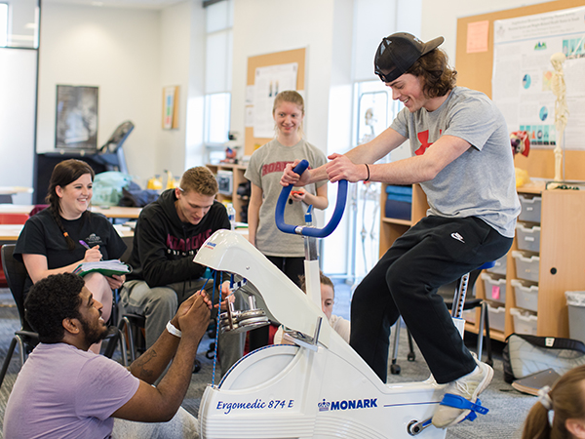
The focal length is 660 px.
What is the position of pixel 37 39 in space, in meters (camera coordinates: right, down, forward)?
(-4.10, -2.89, 10.44)

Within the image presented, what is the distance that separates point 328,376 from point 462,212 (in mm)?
697

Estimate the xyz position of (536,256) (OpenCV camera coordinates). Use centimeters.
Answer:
(148, 22, 411)

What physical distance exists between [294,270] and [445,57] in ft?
4.99

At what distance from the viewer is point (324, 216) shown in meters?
7.04

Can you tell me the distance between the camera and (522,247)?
4143 mm

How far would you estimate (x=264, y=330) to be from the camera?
329cm

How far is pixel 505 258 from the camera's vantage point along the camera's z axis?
4241 millimetres

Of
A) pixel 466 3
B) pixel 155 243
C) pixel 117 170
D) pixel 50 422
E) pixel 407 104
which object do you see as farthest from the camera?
pixel 117 170

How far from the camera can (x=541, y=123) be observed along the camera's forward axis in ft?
14.7

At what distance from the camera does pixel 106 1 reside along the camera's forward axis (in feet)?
34.3

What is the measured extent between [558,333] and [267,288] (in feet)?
8.79

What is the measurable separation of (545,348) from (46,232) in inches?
108

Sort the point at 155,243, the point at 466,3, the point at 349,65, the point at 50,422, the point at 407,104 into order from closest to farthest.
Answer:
the point at 50,422
the point at 407,104
the point at 155,243
the point at 466,3
the point at 349,65

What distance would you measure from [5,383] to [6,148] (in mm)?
7936

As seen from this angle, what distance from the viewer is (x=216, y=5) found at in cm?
967

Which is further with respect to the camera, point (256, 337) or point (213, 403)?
point (256, 337)

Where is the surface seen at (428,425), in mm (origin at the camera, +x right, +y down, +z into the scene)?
(457, 695, 2256)

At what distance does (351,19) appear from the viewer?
6831 mm

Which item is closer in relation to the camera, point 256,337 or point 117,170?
point 256,337

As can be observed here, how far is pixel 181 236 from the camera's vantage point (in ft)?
10.4

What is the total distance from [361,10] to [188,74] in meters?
3.96

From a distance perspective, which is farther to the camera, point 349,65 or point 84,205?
point 349,65
